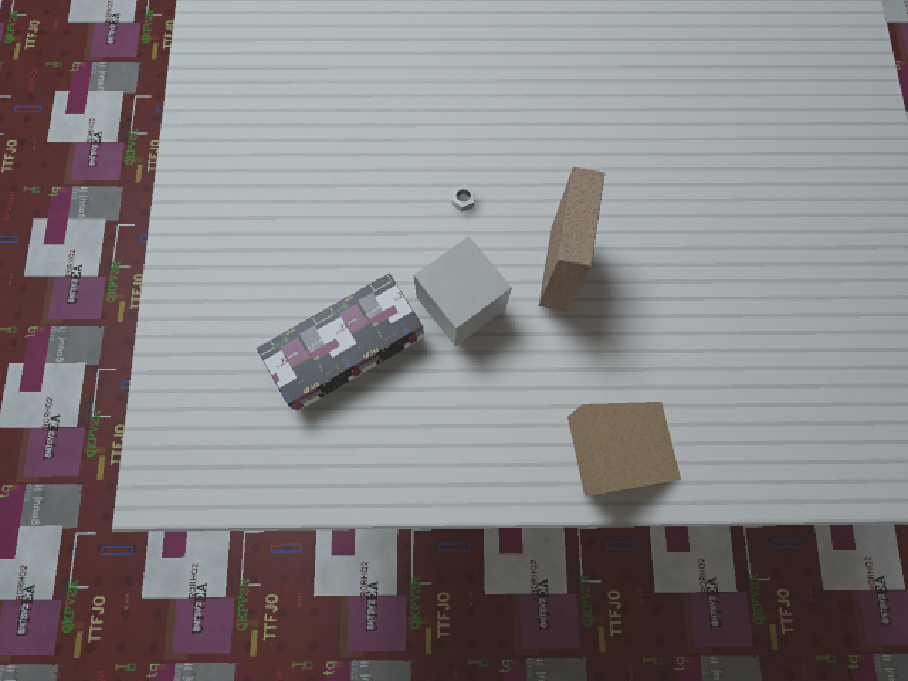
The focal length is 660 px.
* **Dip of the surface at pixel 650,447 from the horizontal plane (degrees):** 38°
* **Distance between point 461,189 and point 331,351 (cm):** 18.5cm
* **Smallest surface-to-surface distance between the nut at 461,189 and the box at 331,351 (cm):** 9.1cm
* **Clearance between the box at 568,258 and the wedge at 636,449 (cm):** 8.8cm
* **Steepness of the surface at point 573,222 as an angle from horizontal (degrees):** 1°
